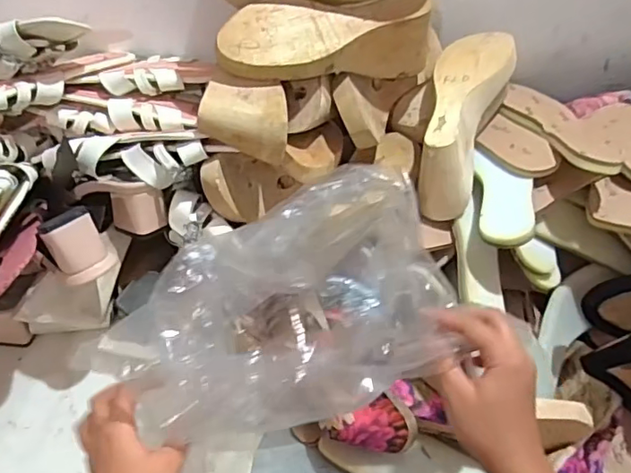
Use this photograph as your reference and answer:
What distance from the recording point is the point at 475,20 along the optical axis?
0.74m

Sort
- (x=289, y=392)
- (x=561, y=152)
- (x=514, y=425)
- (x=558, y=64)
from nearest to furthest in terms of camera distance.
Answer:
1. (x=514, y=425)
2. (x=289, y=392)
3. (x=561, y=152)
4. (x=558, y=64)

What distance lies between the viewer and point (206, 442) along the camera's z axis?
58.7 centimetres

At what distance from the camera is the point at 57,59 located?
2.141ft

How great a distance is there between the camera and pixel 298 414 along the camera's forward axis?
0.55 metres

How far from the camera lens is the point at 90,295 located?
599 mm

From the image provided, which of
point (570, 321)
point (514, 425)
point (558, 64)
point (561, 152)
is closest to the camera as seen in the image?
point (514, 425)

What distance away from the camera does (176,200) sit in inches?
23.91

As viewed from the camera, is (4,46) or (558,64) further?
(558,64)

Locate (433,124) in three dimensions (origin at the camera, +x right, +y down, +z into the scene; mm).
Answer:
(119, -114, 610)

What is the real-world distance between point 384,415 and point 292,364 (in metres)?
0.11

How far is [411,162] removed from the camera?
2.213ft

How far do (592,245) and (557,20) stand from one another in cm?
30.1

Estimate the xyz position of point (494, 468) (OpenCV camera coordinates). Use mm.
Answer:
(120, 157, 377)

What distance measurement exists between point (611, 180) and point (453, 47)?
0.23 metres

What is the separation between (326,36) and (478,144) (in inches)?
9.09

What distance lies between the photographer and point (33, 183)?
2.055 ft

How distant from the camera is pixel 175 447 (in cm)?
38.5

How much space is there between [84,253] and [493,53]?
48.9 cm

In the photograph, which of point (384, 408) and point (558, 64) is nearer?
point (384, 408)

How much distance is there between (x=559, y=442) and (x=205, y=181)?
0.44m

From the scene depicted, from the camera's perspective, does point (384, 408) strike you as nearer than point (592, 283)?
Yes

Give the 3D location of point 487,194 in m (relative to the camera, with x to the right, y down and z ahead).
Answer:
(0.182, -0.042, 0.633)
